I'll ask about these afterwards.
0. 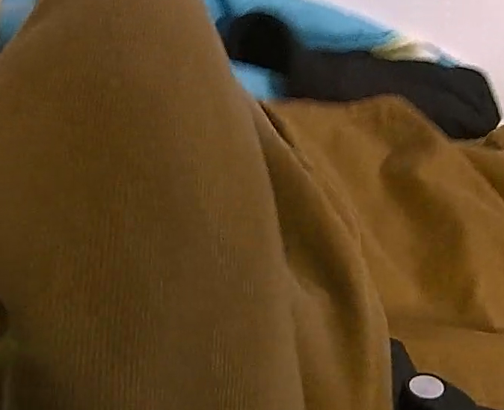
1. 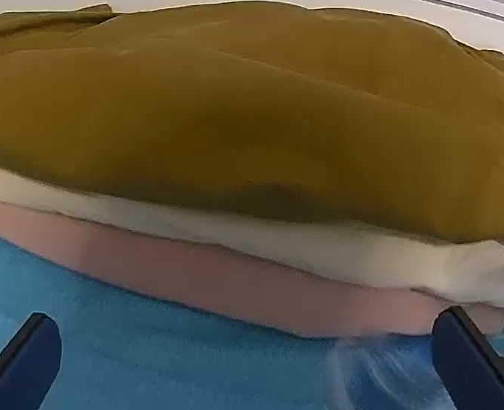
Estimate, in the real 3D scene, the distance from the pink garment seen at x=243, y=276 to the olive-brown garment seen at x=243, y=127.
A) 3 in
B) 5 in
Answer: A)
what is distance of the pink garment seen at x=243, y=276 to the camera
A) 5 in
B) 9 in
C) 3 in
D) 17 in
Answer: B)
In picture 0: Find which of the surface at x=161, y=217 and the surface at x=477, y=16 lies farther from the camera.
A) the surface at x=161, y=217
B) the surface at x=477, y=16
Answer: B)
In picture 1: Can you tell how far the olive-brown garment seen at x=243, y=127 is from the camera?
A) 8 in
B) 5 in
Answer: A)
